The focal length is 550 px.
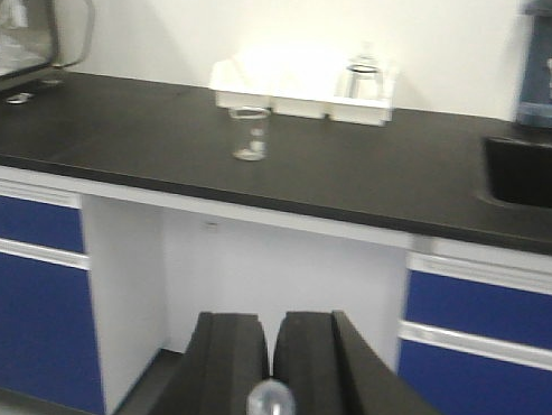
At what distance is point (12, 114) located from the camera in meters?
1.32

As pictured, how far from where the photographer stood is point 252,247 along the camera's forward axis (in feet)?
4.55

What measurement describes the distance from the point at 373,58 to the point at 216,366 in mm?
1360

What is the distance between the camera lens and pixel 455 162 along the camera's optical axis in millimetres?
1150

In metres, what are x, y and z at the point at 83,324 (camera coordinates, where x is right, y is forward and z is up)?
(-0.424, 1.221, -0.258)

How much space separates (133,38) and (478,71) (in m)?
1.00

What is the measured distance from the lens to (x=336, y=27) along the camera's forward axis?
1.50m

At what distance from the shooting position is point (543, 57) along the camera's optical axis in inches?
53.85

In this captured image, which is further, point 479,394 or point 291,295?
point 291,295

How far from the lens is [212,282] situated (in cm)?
146.4

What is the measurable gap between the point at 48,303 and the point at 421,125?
97.7cm

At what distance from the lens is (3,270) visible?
4.025 feet

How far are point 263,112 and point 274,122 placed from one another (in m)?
0.25

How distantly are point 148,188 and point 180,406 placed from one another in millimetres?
959

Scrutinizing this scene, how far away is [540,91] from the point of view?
1.40 m

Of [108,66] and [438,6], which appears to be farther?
[108,66]

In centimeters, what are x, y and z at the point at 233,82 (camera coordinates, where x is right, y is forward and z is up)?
(-11.6, 151.1, 34.3)

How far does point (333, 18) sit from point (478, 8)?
1.205 ft

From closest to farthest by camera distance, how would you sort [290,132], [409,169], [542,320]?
[542,320] < [409,169] < [290,132]

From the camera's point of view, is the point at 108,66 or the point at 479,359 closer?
the point at 479,359

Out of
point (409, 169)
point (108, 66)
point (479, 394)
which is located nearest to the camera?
point (479, 394)

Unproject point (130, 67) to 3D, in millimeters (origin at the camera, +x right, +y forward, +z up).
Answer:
(-451, 1715, 434)

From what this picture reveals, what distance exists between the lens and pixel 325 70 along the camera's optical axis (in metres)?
1.56
